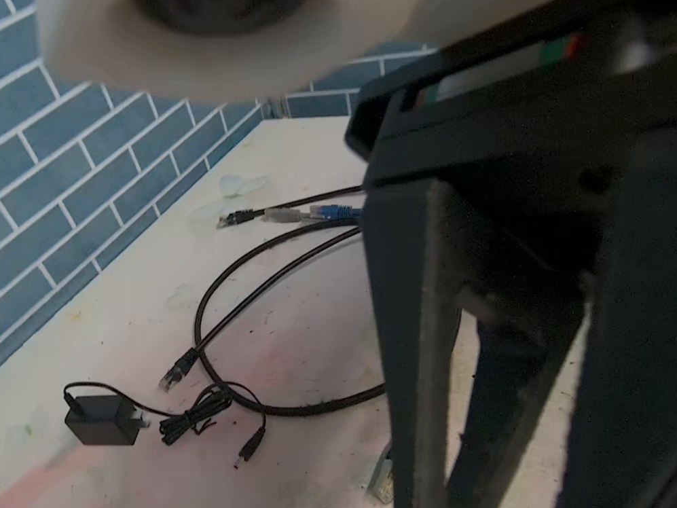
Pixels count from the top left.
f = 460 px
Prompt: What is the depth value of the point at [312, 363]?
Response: 14.7 in, roughly.

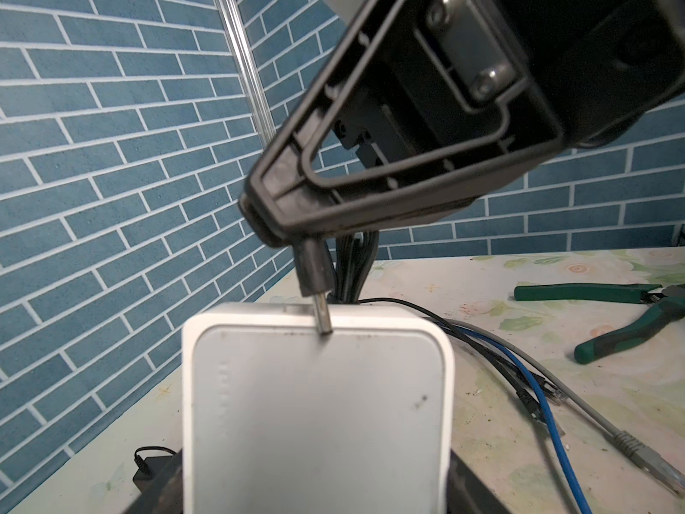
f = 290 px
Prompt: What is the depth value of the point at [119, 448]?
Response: 14.1 in, roughly.

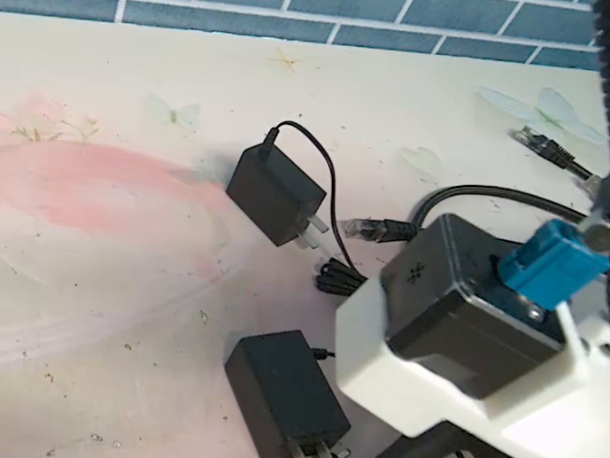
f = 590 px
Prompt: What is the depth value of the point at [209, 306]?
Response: 12.7 in, roughly.

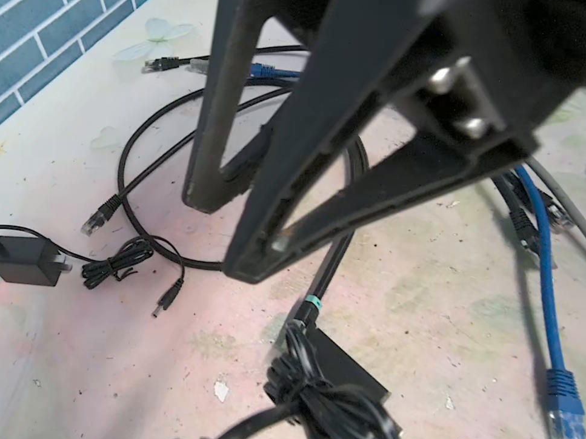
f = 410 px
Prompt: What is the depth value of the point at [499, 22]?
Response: 3.2 in, roughly.

